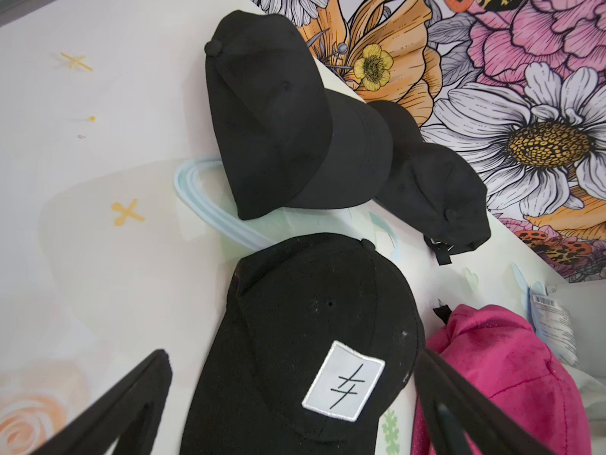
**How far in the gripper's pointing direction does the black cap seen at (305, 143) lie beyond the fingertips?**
17.5 cm

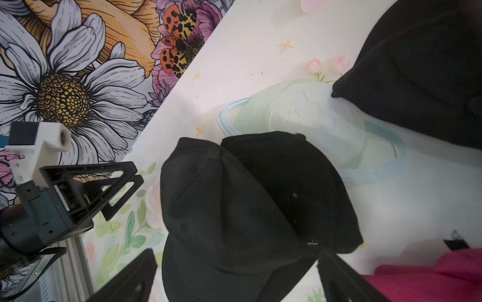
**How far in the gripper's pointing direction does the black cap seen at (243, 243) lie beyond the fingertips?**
4.4 cm

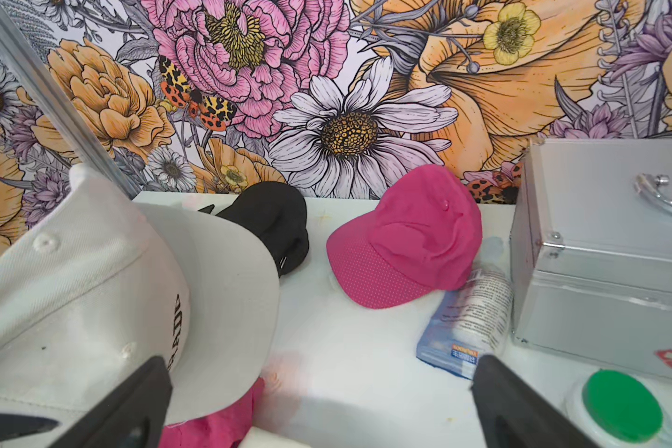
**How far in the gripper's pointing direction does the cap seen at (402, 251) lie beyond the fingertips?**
27.9 cm

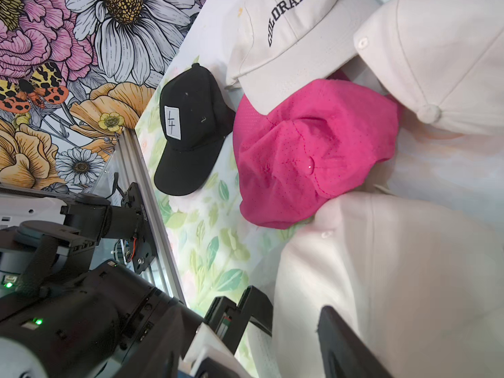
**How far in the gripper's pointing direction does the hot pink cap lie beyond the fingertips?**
14.0 cm

